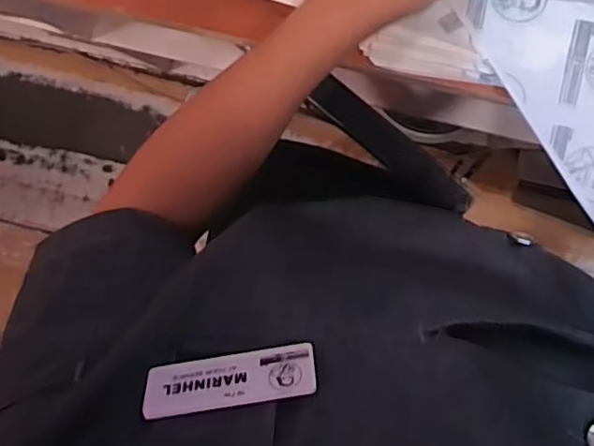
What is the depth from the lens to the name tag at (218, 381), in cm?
27.2
